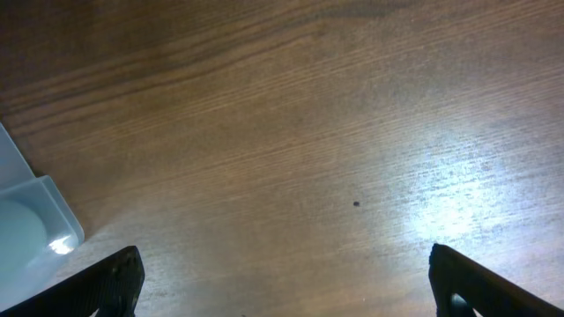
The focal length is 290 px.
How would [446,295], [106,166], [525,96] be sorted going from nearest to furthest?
[446,295] → [525,96] → [106,166]

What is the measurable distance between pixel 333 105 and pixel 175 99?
12.2cm

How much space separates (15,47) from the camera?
8.47 inches

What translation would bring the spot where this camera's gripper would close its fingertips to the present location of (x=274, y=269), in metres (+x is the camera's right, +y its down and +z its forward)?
(-0.004, 0.070, 0.173)

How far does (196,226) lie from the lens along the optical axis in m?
0.256

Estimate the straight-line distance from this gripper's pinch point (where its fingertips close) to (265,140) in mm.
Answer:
143

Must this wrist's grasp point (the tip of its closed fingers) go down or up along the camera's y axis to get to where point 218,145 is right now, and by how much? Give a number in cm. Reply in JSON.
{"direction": "up", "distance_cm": 4.4}

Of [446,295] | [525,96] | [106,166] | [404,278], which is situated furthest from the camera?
[404,278]

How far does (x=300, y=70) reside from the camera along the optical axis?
0.211 m

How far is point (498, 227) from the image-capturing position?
0.244 m

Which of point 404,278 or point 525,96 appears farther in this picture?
point 404,278

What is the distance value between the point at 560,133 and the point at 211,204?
11.11 inches

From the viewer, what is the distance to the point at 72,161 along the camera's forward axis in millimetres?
242

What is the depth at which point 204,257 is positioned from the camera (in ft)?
0.875

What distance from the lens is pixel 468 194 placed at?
0.236m

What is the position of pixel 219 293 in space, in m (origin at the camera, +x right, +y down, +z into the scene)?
(-0.058, 0.134, 0.279)

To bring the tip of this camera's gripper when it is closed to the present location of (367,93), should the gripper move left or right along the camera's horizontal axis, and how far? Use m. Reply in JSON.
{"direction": "right", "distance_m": 0.066}

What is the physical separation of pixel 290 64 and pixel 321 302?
222 mm

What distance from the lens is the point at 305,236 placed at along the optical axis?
0.255m

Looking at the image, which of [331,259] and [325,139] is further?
[331,259]

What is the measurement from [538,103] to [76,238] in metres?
0.404

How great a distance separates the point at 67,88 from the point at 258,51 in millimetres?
154

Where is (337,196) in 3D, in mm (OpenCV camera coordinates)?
(49, 33, 241)

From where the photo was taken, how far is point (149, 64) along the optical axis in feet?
0.704

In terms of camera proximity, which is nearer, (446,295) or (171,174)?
(446,295)

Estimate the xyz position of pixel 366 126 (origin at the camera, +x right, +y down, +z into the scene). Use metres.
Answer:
(0.067, -0.024, 0.222)

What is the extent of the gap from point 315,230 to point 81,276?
200 millimetres
